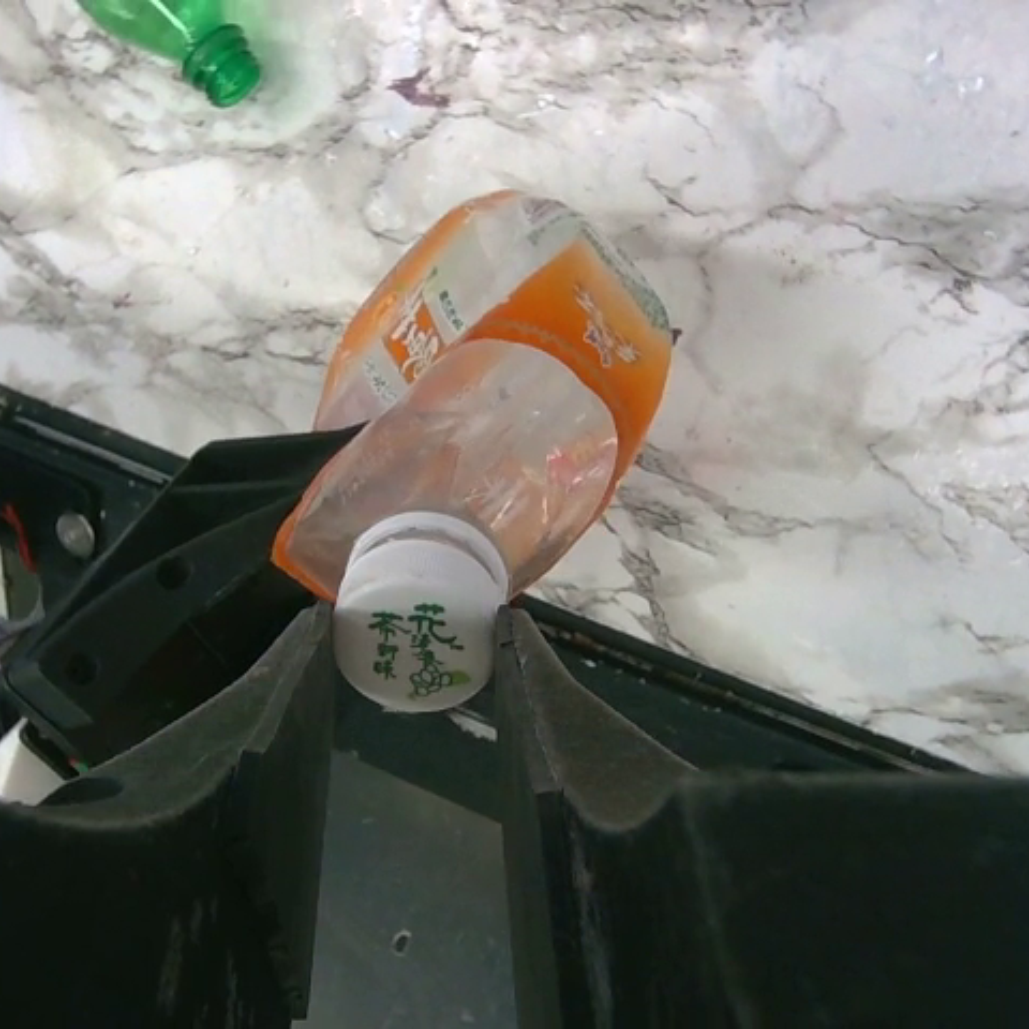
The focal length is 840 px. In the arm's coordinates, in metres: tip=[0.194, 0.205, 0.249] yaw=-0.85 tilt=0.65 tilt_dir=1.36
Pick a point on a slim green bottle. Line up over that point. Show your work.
Slim green bottle: pixel (187, 33)
Spot straight below the gripper: (421, 630)
Gap right in the image ≈ -0.200 m
Gap up in the image ≈ 0.139 m
Image right, in the arm's axes = (cos(yaw), sin(yaw)) = (cos(-0.85), sin(-0.85)) = (0.660, -0.751)
Image up, in the arm's axes = (-sin(yaw), cos(yaw)) = (0.751, 0.660)
Move = gap right * image right + gap up * image up = -0.200 * (0.660, -0.751) + 0.139 * (0.751, 0.660) = (-0.028, 0.242) m
New position = tip + move = (0.194, 0.205) + (-0.028, 0.242) = (0.166, 0.447) m
Length of the move = sqrt((-0.028)^2 + 0.242^2) = 0.244 m
Lined up to begin with (within 0.02 m)? 0.244 >= 0.02, so no
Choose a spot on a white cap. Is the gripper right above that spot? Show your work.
White cap: pixel (427, 579)
Spot straight below the gripper: (421, 630)
Gap right in the image ≈ 0.002 m
Gap up in the image ≈ 0.010 m
Image right, in the arm's axes = (cos(yaw), sin(yaw)) = (cos(-0.85), sin(-0.85)) = (0.660, -0.751)
Image up, in the arm's axes = (-sin(yaw), cos(yaw)) = (0.751, 0.660)
Move = gap right * image right + gap up * image up = 0.002 * (0.660, -0.751) + 0.010 * (0.751, 0.660) = (0.009, 0.005) m
New position = tip + move = (0.194, 0.205) + (0.009, 0.005) = (0.203, 0.210) m
Length of the move = sqrt(0.009^2 + 0.005^2) = 0.010 m
Lined up (within 0.02 m)? 0.010 < 0.02, so yes
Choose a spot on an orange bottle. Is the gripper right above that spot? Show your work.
Orange bottle: pixel (502, 365)
Spot straight below the gripper: (421, 630)
Gap right in the image ≈ -0.006 m (measured in the arm's xy plane; from this camera angle, the point appears right of the landing spot)
Gap up in the image ≈ 0.037 m
Image right, in the arm's axes = (cos(yaw), sin(yaw)) = (cos(-0.85), sin(-0.85)) = (0.660, -0.751)
Image up, in the arm's axes = (-sin(yaw), cos(yaw)) = (0.751, 0.660)
Move = gap right * image right + gap up * image up = -0.006 * (0.660, -0.751) + 0.037 * (0.751, 0.660) = (0.024, 0.029) m
New position = tip + move = (0.194, 0.205) + (0.024, 0.029) = (0.218, 0.234) m
Length of the move = sqrt(0.024^2 + 0.029^2) = 0.038 m
Lined up (within 0.02 m)? 0.038 >= 0.02, so no
